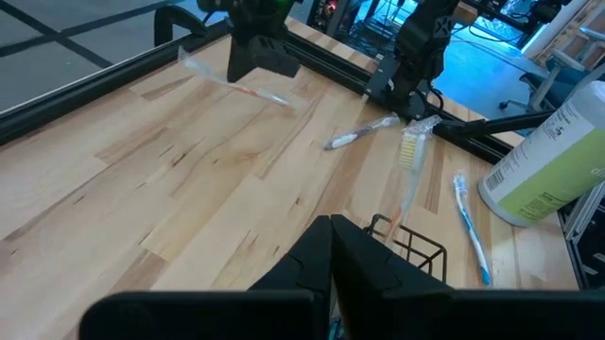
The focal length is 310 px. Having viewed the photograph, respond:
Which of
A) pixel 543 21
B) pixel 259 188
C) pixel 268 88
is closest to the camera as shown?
pixel 259 188

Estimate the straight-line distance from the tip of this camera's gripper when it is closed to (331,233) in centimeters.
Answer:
2.2

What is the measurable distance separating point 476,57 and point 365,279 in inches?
175.24

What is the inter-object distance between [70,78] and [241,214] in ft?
5.740

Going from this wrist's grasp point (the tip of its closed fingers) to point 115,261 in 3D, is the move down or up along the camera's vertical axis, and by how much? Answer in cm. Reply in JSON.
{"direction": "down", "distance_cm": 6.3}

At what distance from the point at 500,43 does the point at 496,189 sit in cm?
421.0

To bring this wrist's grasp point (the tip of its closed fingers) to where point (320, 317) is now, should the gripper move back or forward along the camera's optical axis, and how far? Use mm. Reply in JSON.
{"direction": "back", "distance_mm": 71}

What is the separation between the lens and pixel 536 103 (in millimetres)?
1995

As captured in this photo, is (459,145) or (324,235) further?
(459,145)

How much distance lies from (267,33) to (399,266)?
35.0cm

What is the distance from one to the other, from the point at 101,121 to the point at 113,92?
2.46 inches

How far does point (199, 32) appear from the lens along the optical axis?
0.551m

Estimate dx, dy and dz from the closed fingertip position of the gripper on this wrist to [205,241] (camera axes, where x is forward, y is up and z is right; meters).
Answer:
(0.213, -0.053, -0.114)

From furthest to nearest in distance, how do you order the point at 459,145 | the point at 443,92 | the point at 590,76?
the point at 443,92 > the point at 590,76 > the point at 459,145

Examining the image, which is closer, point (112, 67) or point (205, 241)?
point (205, 241)

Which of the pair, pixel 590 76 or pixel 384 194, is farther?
pixel 590 76

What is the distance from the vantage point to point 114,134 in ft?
1.235

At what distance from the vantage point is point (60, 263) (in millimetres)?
268

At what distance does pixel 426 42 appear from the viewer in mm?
502

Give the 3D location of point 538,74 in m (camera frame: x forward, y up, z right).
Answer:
(2.122, 0.693, 1.640)

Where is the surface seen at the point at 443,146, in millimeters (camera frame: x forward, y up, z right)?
(591, 51, 270)

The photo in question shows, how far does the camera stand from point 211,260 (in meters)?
0.311

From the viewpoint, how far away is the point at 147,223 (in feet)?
1.035

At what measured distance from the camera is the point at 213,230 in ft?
1.092

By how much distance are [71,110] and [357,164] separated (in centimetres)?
39.2

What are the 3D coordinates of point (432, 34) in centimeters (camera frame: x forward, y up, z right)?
(49.6, 22.6, 20.9)

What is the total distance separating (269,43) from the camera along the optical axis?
0.331 meters
